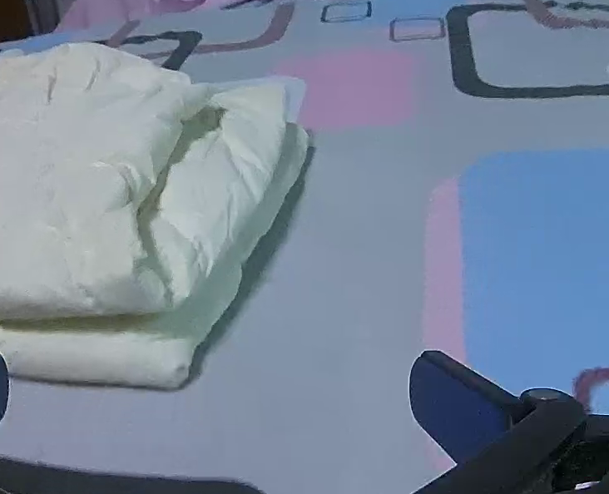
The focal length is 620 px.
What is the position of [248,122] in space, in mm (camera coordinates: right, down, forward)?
(-33, -74, 366)

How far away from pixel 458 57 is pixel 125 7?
100.4cm

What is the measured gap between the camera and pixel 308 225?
1.231 feet

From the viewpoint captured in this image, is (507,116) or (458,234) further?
(507,116)

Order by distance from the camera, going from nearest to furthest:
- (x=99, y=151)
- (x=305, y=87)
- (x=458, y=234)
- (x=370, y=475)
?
(x=370, y=475) → (x=99, y=151) → (x=458, y=234) → (x=305, y=87)

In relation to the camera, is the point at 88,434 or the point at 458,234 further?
the point at 458,234

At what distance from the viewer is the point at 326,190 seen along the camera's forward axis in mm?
402

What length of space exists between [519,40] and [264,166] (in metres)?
0.391

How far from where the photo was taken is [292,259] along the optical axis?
352 millimetres

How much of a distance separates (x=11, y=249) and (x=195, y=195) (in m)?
0.092

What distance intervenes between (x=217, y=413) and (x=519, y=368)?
0.459 feet

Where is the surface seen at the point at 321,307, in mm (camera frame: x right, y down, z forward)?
(9, 31, 318)

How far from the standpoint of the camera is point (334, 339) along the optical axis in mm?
300

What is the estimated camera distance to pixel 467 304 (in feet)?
1.001

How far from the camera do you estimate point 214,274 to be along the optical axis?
28.6 centimetres

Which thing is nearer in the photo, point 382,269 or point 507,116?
point 382,269

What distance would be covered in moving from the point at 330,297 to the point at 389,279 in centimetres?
3.3

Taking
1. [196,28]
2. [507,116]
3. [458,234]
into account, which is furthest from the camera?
[196,28]

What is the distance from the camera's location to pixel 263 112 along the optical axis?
37.9 centimetres

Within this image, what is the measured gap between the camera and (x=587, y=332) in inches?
11.13

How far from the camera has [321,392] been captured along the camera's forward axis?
278 mm

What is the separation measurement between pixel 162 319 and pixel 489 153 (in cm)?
26.2

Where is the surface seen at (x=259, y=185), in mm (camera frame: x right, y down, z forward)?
(-24, -32, 327)
